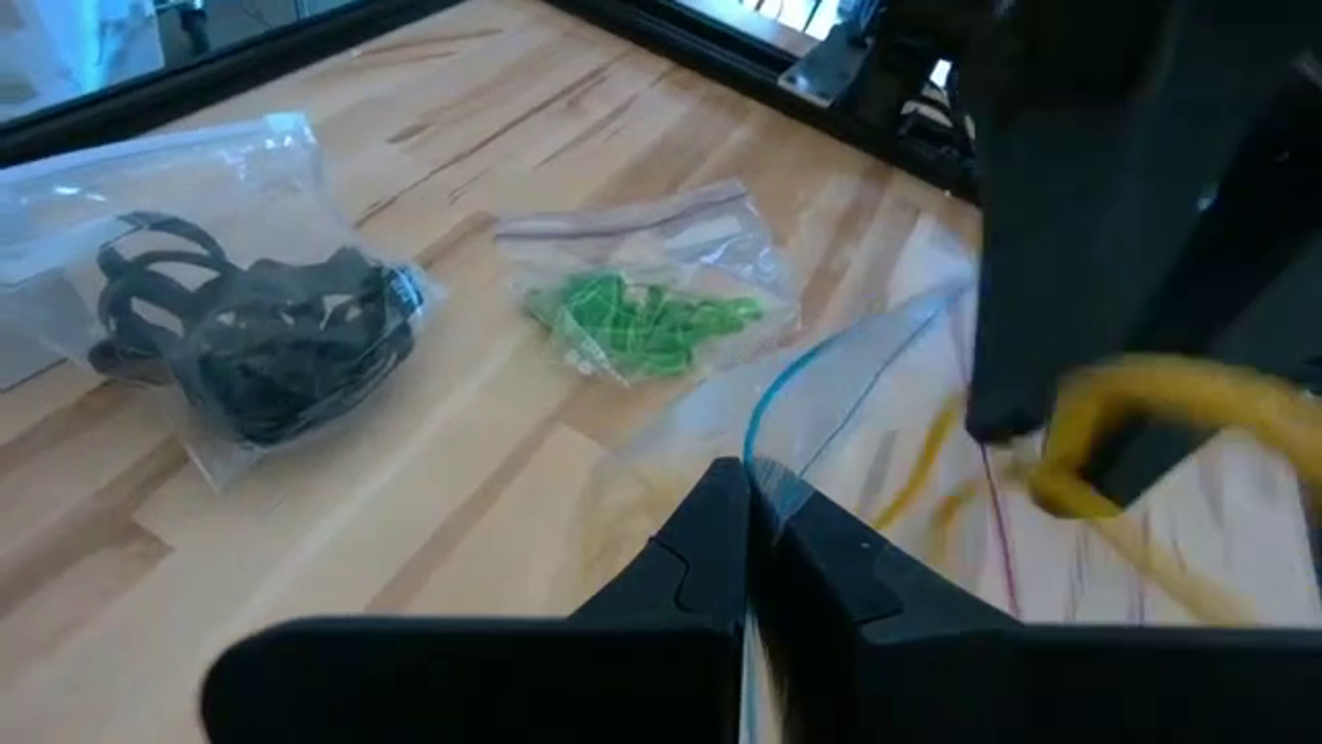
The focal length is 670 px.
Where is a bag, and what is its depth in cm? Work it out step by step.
Position in the image: (191, 271)
Edges: (96, 148), (319, 428)
Size in the image = √((319 - 96)² + (428 - 148)²) = 358 px
Actual size ≈ 14.8 cm
Depth = focal length · actual size / size in the image = 670 · 14.8 / 358 = 27.7 cm
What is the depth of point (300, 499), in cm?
28.1
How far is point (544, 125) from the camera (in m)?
0.494
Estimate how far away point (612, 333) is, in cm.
34.1
